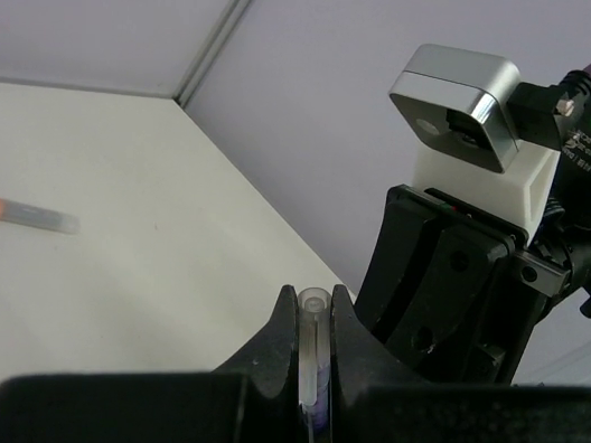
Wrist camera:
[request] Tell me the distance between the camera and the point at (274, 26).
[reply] 33.6 in.
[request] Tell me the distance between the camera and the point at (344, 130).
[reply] 32.5 in.
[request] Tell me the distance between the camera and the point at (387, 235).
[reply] 7.2 in.
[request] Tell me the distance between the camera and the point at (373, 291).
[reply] 7.3 in.
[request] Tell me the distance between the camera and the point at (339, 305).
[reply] 4.7 in.
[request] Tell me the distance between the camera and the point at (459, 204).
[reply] 7.1 in.
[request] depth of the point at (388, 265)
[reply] 7.1 in.
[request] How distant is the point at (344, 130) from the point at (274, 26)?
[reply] 9.5 in.
